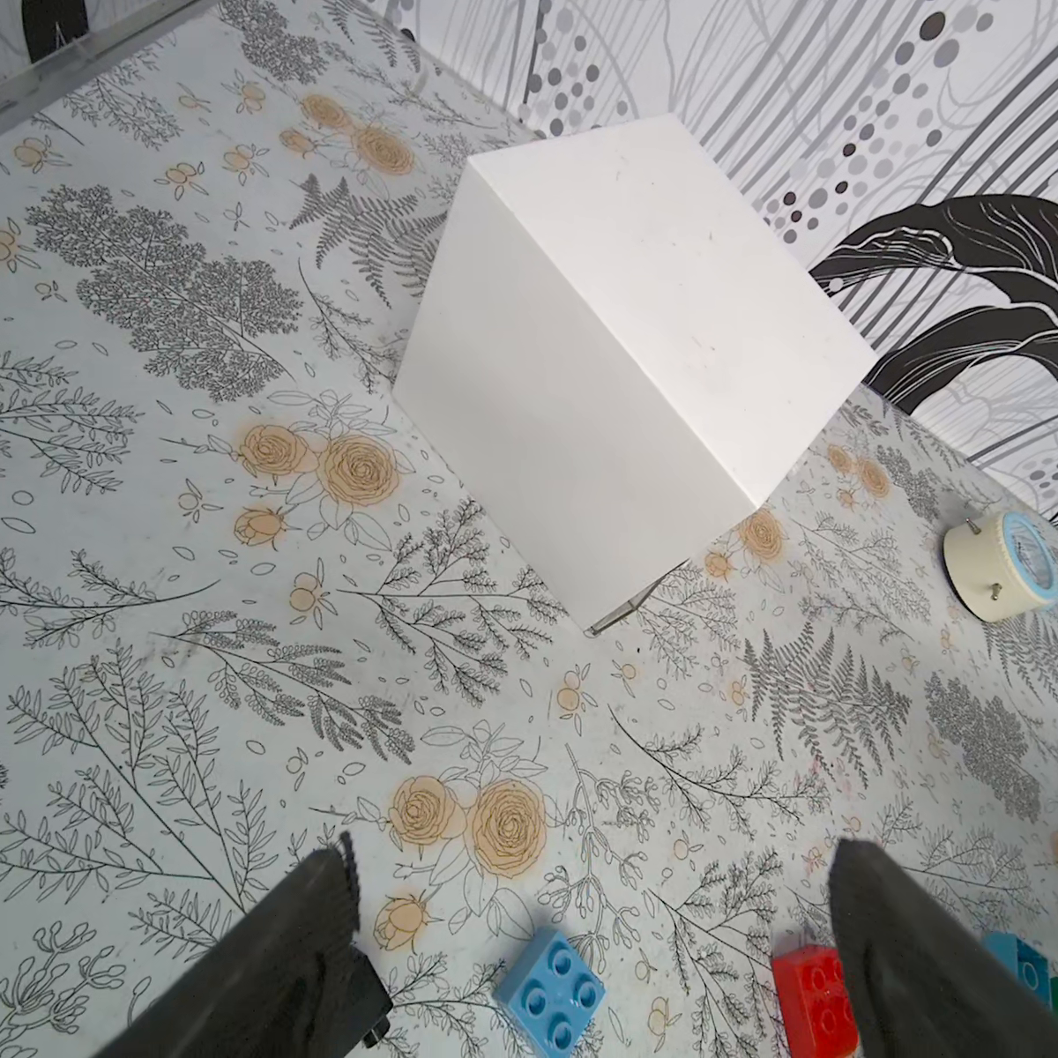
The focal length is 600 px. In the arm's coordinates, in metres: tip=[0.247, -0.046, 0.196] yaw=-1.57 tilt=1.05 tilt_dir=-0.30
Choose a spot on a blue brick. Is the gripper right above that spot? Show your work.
Blue brick: at (552, 994)
Going straight down, the gripper lands at: (372, 879)
Offset right in the picture ≈ 0.073 m
Offset up in the picture ≈ -0.038 m
Picture right, in the arm's axes = (cos(yaw), sin(yaw)) = (cos(-1.57), sin(-1.57)) = (0.001, -1.000)
Picture up, in the arm's axes = (-sin(yaw), cos(yaw)) = (1.000, 0.001)
Move = offset right × picture right + offset up × picture up = 0.073 × (0.001, -1.000) + (-0.038) × (1.000, 0.001) = (-0.038, -0.073) m
Goal = tip + move = (0.247, -0.046) + (-0.038, -0.073) = (0.209, -0.119) m
Distance to move = √((-0.038)² + (-0.073)²) = 0.082 m
Lined up (within 0.02 m)? 0.082 ≥ 0.02, so no
